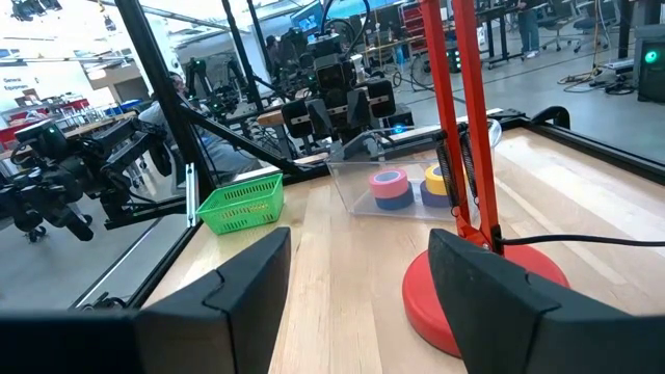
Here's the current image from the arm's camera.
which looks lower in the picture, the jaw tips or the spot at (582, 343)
The spot at (582, 343) is lower in the picture.

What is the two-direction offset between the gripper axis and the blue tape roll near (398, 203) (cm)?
You'd move 8.7 cm to the right and 14.2 cm down.

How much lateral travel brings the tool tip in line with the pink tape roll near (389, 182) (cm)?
7.2 cm to the right, more or less.

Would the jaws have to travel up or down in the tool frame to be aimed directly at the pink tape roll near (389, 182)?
Shift down.

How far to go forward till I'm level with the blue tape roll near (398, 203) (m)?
Estimated 0.359 m.

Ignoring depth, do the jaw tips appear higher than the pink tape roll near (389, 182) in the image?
No.

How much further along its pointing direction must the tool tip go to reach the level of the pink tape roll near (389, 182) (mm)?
Approximately 359 mm.

